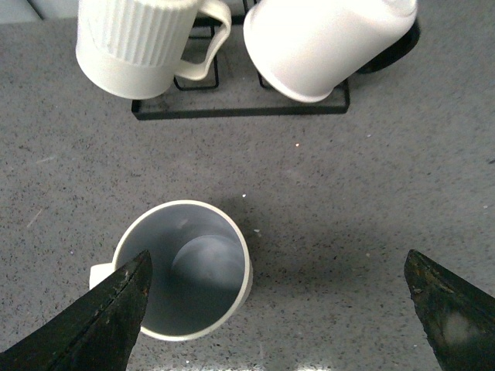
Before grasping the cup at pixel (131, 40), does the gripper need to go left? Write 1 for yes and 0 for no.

1

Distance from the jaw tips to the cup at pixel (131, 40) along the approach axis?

Approximately 6.1 in.

